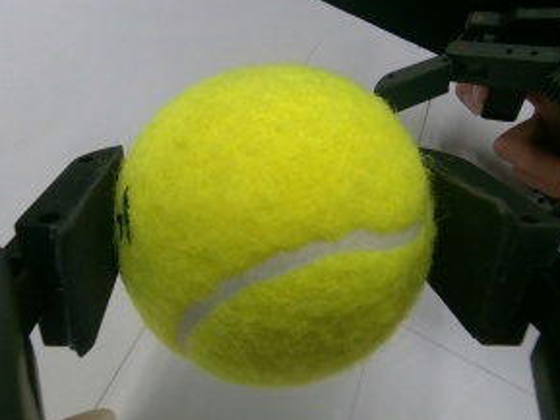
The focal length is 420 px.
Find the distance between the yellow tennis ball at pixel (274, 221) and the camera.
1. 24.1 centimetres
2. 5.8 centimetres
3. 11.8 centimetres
2
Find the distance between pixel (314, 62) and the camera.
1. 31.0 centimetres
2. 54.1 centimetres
1
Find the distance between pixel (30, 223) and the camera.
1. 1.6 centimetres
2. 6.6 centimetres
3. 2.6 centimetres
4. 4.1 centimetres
2
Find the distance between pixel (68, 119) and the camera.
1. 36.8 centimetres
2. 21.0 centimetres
2
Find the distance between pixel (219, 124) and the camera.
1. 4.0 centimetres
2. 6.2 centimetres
2
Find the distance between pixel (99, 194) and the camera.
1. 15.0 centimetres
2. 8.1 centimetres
2
